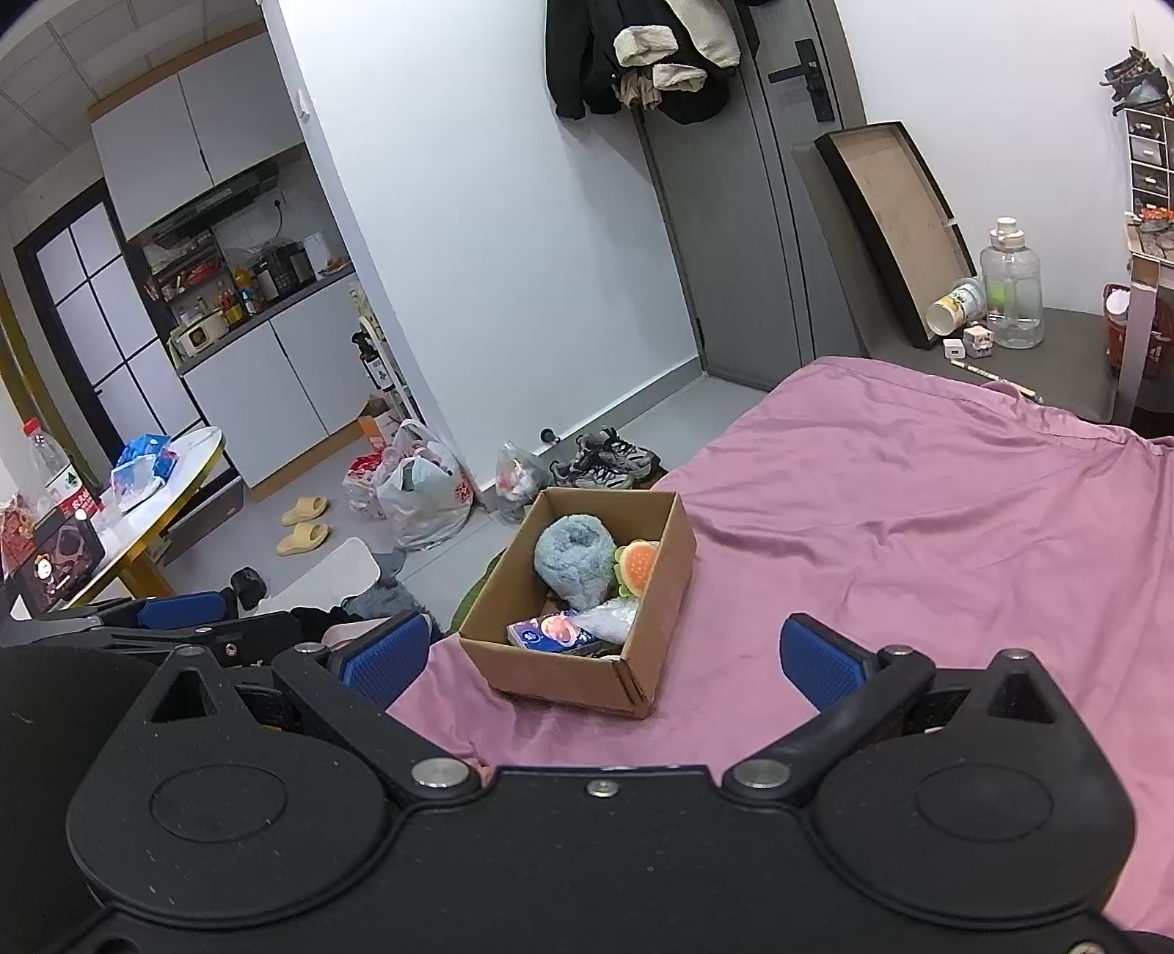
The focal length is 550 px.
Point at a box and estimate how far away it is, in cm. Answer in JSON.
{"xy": [579, 672], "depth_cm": 41.4}
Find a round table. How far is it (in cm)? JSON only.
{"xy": [185, 471], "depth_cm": 67.1}
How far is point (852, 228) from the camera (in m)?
0.808
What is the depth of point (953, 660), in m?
0.369
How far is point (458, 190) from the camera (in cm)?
127.9
